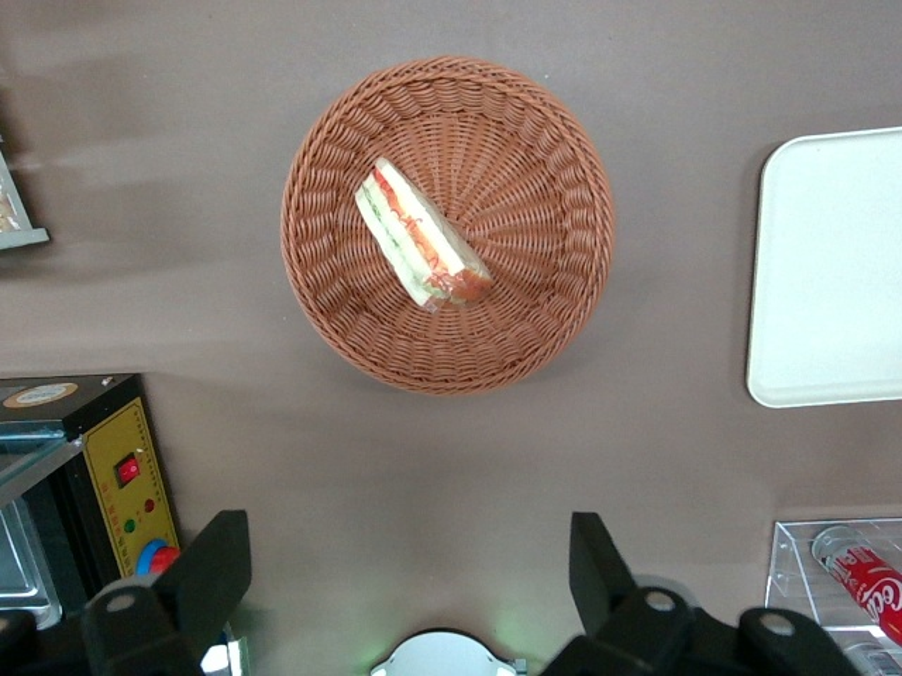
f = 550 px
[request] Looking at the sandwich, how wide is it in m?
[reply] 0.058 m
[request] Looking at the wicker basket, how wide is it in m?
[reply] 0.290 m
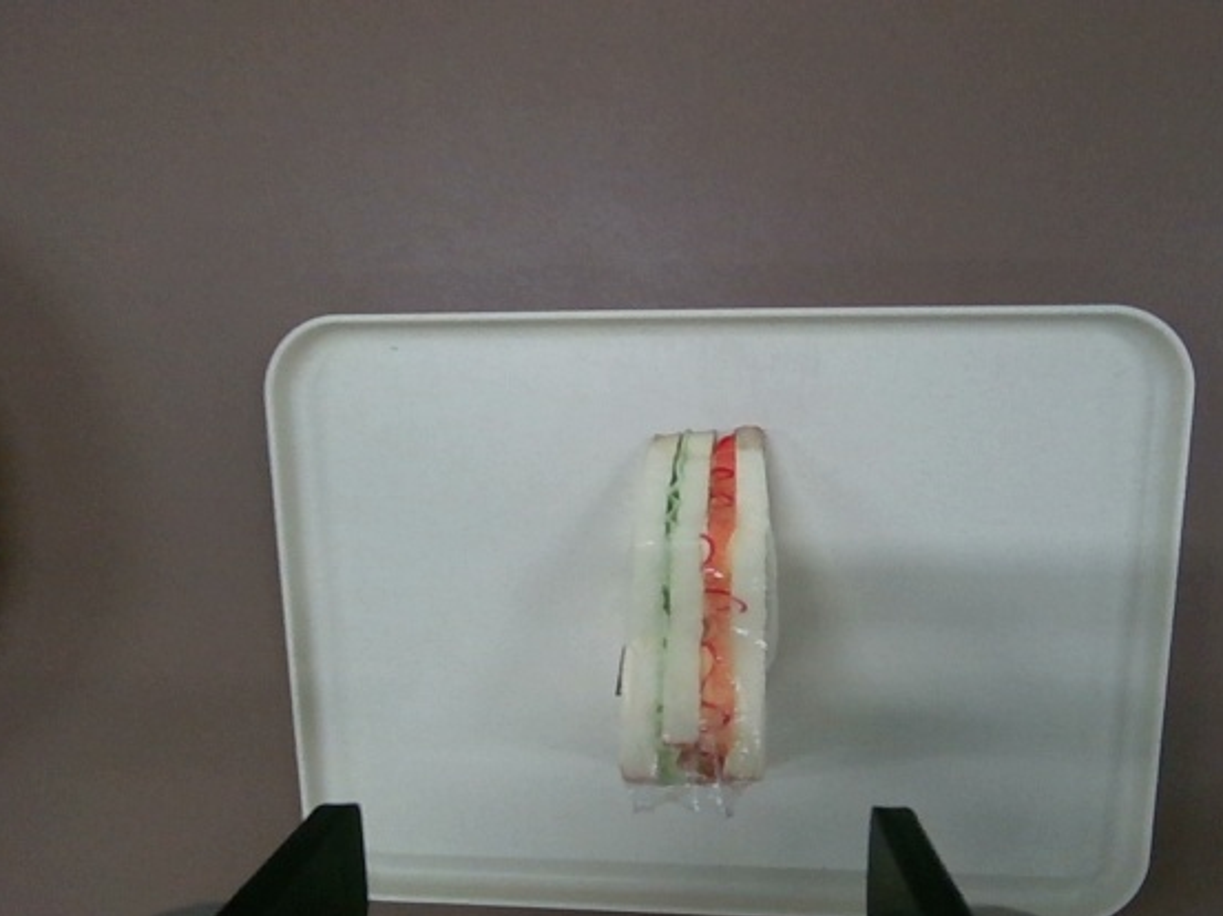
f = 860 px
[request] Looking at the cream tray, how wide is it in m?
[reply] 0.269 m
